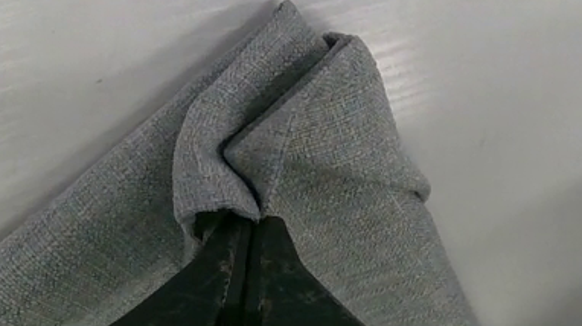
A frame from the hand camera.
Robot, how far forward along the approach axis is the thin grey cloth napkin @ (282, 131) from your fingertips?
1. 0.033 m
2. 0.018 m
2

